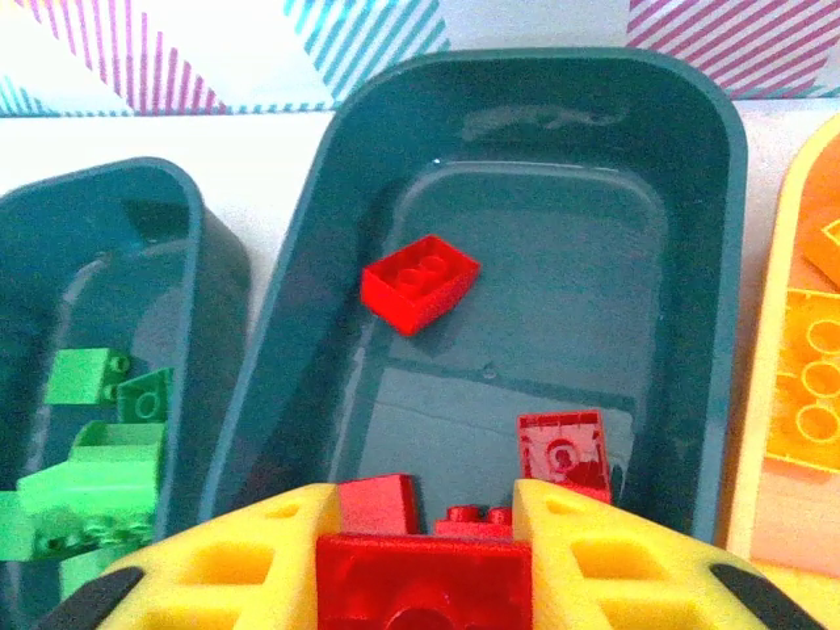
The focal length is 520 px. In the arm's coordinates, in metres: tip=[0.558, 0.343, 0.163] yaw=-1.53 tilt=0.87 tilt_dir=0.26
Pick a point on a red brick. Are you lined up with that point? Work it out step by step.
Red brick: pixel (423, 578)
Going straight down, the gripper lands at: (422, 511)
Gap right in the picture ≈ 0.006 m
Gap up in the picture ≈ -0.009 m
Picture right, in the arm's axes = (cos(yaw), sin(yaw)) = (cos(-1.53), sin(-1.53)) = (0.041, -0.999)
Picture up, in the arm's axes = (-sin(yaw), cos(yaw)) = (0.999, 0.041)
Move = gap right * picture right + gap up * picture up = 0.006 * (0.041, -0.999) + (-0.009) * (0.999, 0.041) = (-0.009, -0.006) m
Target = tip + move = (0.558, 0.343) + (-0.009, -0.006) = (0.549, 0.337) m
Distance to move = sqrt((-0.009)^2 + (-0.006)^2) = 0.011 m
Lined up (within 0.02 m)? 0.011 < 0.02, so yes
